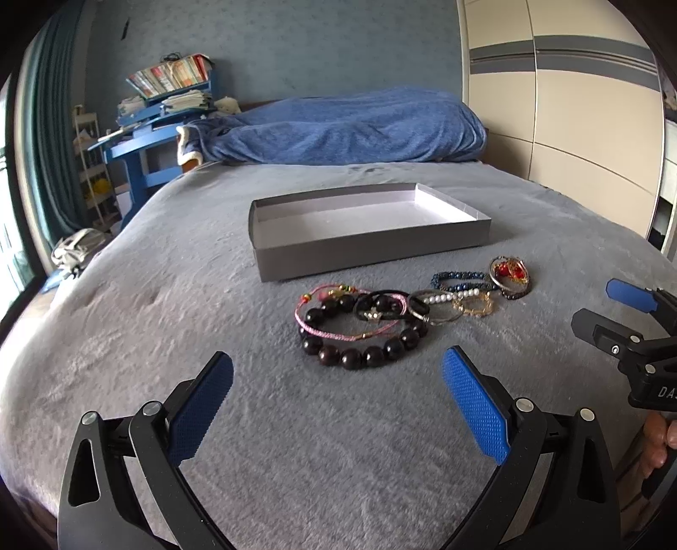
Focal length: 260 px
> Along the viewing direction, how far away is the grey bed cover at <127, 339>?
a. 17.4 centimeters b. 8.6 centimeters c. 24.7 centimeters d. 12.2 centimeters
a
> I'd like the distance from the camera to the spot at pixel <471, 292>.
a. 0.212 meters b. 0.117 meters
a
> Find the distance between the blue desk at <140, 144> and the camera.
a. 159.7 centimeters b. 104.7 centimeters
b
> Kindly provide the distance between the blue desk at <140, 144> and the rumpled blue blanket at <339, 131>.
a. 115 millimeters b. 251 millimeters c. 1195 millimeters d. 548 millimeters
c
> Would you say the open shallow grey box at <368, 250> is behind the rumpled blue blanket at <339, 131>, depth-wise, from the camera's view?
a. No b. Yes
a
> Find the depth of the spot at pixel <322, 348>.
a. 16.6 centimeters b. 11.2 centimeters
a
